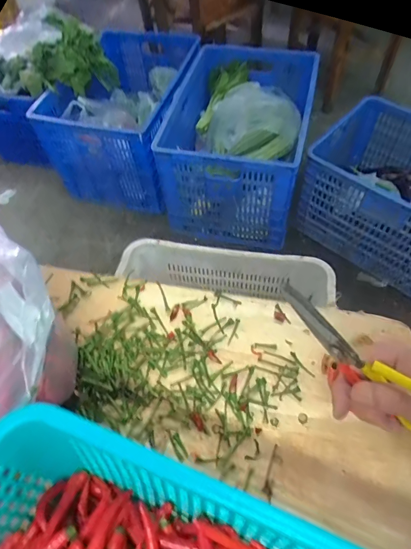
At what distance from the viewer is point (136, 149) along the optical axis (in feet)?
4.36

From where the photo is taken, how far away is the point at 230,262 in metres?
1.12

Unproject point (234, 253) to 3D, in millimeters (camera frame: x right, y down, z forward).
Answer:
(84, -61, 1083)

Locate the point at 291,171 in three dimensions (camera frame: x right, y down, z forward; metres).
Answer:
(0.257, -0.307, 1.119)

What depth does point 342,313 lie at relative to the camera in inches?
17.59

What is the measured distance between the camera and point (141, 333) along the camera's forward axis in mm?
450

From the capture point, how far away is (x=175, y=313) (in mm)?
459

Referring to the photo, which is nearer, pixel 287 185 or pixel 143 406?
pixel 143 406

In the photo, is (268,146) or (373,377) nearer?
(373,377)

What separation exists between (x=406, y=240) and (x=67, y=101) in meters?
1.34

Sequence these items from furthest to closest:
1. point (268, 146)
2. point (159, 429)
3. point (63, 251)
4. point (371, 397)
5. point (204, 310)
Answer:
point (63, 251) > point (268, 146) > point (204, 310) > point (159, 429) > point (371, 397)

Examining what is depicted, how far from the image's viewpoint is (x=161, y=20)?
1.96 metres

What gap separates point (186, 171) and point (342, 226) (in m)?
0.58

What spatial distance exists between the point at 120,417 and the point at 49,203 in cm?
145.5

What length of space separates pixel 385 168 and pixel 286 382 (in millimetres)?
1365

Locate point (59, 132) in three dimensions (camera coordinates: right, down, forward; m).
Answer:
(-0.540, -0.523, 1.376)

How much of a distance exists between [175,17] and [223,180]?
1.13 metres

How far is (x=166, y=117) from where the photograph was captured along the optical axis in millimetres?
1338

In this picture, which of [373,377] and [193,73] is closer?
[373,377]

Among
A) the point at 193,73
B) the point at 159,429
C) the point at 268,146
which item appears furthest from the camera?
the point at 193,73

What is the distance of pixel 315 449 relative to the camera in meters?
0.37

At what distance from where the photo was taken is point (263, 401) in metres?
0.40

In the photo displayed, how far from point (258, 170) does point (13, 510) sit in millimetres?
1027
